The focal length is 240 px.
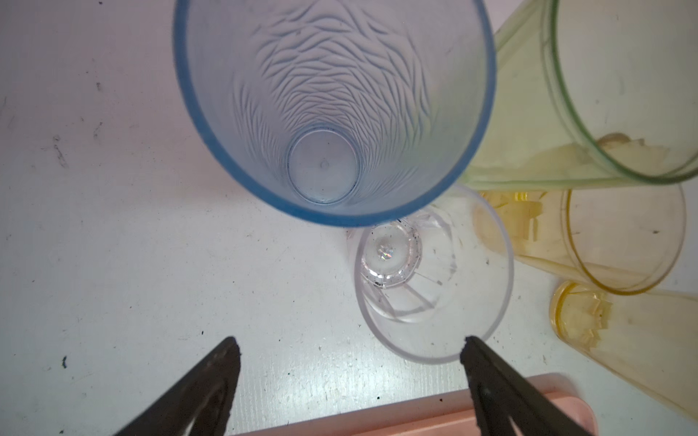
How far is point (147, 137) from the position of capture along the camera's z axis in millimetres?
179

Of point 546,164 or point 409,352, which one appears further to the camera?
point 409,352

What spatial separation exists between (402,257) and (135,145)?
21.9 centimetres

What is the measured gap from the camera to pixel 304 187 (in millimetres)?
196

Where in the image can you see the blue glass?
[332, 113]

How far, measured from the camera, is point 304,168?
0.196 meters

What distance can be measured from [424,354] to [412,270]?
94 millimetres

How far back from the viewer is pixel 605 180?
8.5cm

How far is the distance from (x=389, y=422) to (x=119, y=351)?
0.212 metres

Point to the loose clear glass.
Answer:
(434, 279)

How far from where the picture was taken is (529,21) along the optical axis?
8.0cm

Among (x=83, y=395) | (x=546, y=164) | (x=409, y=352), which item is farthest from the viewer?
(x=83, y=395)

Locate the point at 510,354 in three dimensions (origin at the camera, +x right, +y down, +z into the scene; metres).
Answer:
(0.146, 0.121, 0.225)

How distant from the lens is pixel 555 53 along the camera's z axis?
0.238ft

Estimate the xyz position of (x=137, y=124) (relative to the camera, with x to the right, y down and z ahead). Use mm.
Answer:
(-156, -62, 178)

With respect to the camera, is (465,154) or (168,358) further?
(168,358)

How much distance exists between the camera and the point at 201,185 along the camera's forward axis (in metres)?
0.185

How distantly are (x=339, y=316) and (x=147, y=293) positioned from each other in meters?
0.142

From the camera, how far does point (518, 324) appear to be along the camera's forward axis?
227 millimetres
